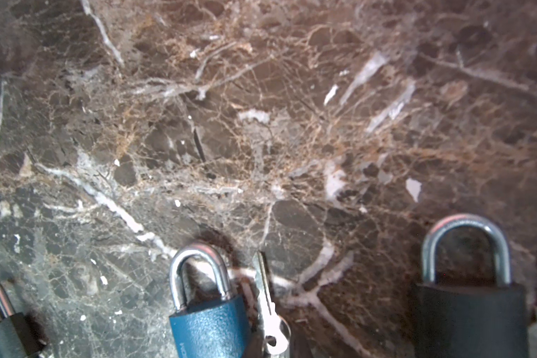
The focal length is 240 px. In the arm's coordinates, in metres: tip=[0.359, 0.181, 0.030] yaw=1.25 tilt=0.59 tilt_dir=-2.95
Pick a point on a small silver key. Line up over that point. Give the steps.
Small silver key: pixel (269, 312)
Spot straight below the gripper: (279, 330)
Offset right in the image ≈ -0.004 m
Offset up in the image ≈ 0.007 m
Image right, in the arm's axes = (cos(yaw), sin(yaw)) = (cos(1.25), sin(1.25)) = (0.315, 0.949)
Image up, in the arm's axes = (-sin(yaw), cos(yaw)) = (-0.949, 0.315)
Move = offset right · image right + offset up · image up = -0.004 · (0.315, 0.949) + 0.007 · (-0.949, 0.315) = (-0.008, -0.002) m
Goal = tip + move = (0.359, 0.181) + (-0.008, -0.002) = (0.351, 0.179) m
Distance to move = √((-0.008)² + (-0.002)²) = 0.008 m
Lined up already (within 0.02 m)? 0.008 < 0.02, so yes
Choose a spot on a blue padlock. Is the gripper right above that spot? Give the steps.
Blue padlock: pixel (209, 341)
Spot straight below the gripper: (279, 330)
Offset right in the image ≈ -0.028 m
Offset up in the image ≈ -0.003 m
Image right, in the arm's axes = (cos(yaw), sin(yaw)) = (cos(1.25), sin(1.25)) = (0.315, 0.949)
Image up, in the arm's axes = (-sin(yaw), cos(yaw)) = (-0.949, 0.315)
Move = offset right · image right + offset up · image up = -0.028 · (0.315, 0.949) + (-0.003) · (-0.949, 0.315) = (-0.006, -0.028) m
Goal = tip + move = (0.359, 0.181) + (-0.006, -0.028) = (0.353, 0.153) m
Distance to move = √((-0.006)² + (-0.028)²) = 0.029 m
Lined up (within 0.02 m)? 0.029 ≥ 0.02, so no
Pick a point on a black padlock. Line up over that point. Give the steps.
Black padlock: pixel (470, 327)
Spot straight below the gripper: (279, 330)
Offset right in the image ≈ 0.068 m
Offset up in the image ≈ 0.013 m
Image right, in the arm's axes = (cos(yaw), sin(yaw)) = (cos(1.25), sin(1.25)) = (0.315, 0.949)
Image up, in the arm's axes = (-sin(yaw), cos(yaw)) = (-0.949, 0.315)
Move = offset right · image right + offset up · image up = 0.068 · (0.315, 0.949) + 0.013 · (-0.949, 0.315) = (0.009, 0.069) m
Goal = tip + move = (0.359, 0.181) + (0.009, 0.069) = (0.368, 0.250) m
Distance to move = √(0.009² + 0.069²) = 0.070 m
Lined up already (within 0.02 m)? 0.070 ≥ 0.02, so no
